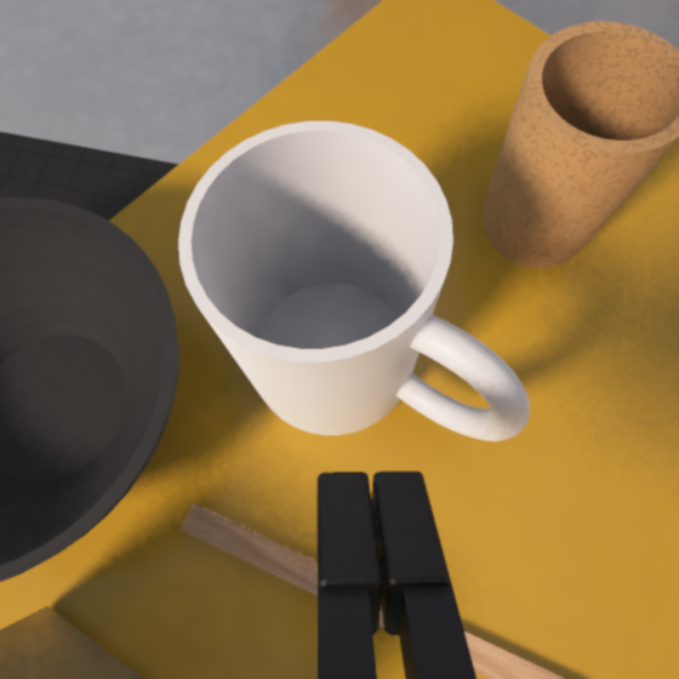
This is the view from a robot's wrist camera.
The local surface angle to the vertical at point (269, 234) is 0 degrees.
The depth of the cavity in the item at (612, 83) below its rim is 73 millimeters.
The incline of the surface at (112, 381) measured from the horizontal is 0 degrees.
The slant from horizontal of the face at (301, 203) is 90 degrees.
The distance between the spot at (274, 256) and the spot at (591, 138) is 106 millimeters.
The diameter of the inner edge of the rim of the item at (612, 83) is 42 millimeters.
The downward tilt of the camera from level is 70 degrees.
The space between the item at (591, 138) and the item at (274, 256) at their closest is 49 millimeters.
